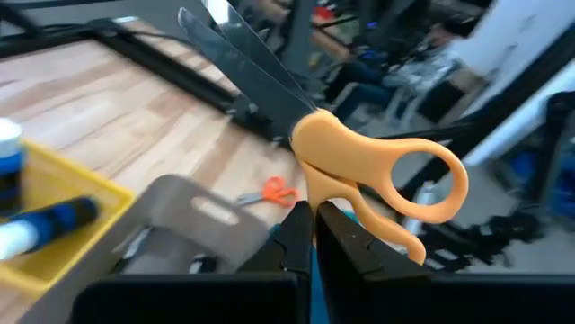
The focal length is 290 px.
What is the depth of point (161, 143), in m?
0.458
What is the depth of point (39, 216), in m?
0.243
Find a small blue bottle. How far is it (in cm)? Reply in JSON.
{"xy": [14, 187], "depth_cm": 26.6}
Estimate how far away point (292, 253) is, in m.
0.066
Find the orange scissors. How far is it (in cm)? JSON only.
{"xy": [346, 158], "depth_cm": 10.2}
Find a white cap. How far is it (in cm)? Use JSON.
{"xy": [19, 233], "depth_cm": 22.2}
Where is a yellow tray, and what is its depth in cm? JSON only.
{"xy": [57, 180], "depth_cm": 30.4}
